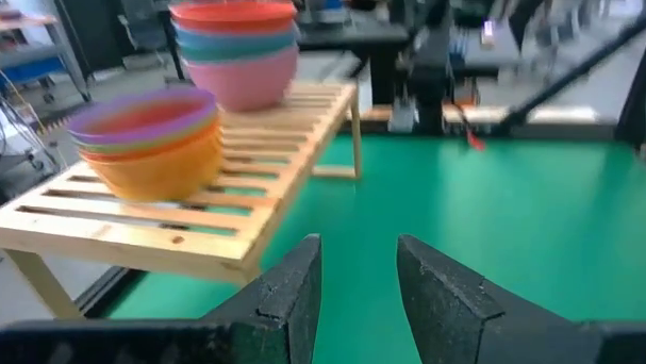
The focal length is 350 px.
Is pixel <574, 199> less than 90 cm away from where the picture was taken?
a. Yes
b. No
a
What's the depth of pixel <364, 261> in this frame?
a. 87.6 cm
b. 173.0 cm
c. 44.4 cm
c
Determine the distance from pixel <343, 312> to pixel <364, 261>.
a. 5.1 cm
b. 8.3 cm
b
